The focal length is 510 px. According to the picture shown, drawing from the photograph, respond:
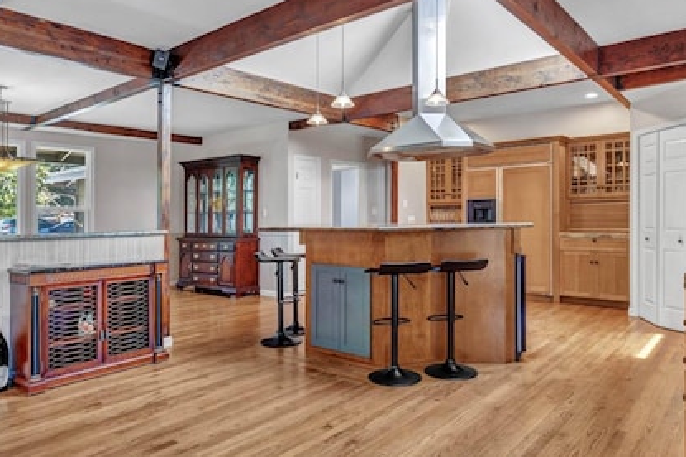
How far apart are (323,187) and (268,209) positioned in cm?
90

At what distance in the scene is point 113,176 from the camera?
26.6ft

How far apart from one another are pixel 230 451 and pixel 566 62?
424 cm

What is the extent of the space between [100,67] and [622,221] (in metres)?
6.07

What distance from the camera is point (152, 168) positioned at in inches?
336

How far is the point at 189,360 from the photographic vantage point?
4.09m

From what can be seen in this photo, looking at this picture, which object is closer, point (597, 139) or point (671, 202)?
point (671, 202)

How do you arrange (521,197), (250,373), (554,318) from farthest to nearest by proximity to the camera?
1. (521,197)
2. (554,318)
3. (250,373)

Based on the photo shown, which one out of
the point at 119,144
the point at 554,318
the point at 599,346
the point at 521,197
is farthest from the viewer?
the point at 119,144

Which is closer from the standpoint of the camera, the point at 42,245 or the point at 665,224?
the point at 42,245

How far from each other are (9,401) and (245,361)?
1534mm

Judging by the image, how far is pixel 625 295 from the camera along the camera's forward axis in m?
5.93

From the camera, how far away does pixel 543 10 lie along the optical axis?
10.9 feet

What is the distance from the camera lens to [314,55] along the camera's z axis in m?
5.15

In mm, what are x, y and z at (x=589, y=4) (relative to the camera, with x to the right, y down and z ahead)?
(1727, -1570, 3558)

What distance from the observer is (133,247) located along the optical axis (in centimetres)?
437

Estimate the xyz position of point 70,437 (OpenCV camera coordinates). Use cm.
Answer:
(-140, 108, 267)

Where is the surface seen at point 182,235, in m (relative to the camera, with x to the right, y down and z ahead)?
(-2.53, 0.12, 8.13)

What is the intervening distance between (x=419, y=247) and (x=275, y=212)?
3833 millimetres

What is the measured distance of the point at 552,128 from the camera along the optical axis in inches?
265

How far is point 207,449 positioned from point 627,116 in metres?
6.15

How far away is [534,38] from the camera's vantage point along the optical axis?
4.53 metres

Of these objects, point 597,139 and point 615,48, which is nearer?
point 615,48
